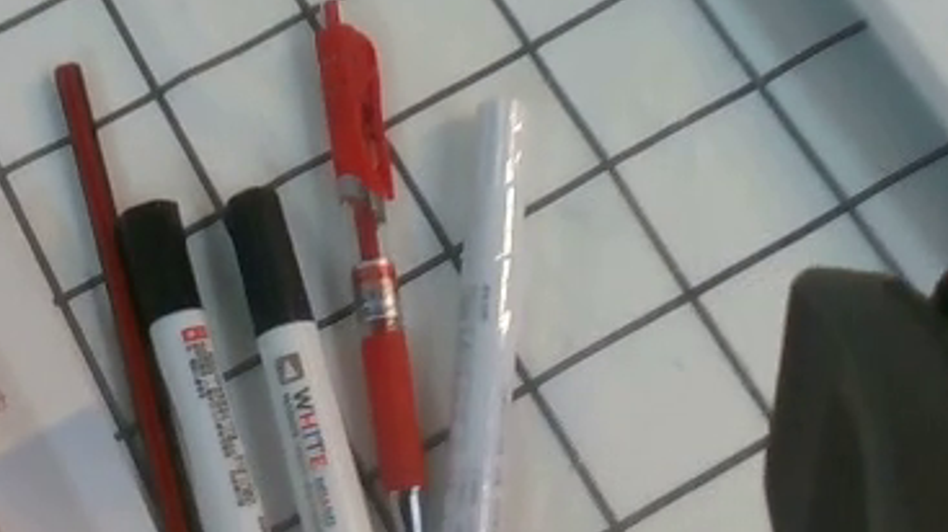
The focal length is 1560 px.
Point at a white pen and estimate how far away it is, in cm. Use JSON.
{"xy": [295, 362], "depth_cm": 38.4}
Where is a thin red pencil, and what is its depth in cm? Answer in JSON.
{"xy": [71, 81], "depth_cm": 42.6}
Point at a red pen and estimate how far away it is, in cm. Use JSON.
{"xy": [352, 91], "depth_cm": 41.5}
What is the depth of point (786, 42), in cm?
42.3
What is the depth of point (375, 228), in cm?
40.2
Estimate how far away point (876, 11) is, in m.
0.40
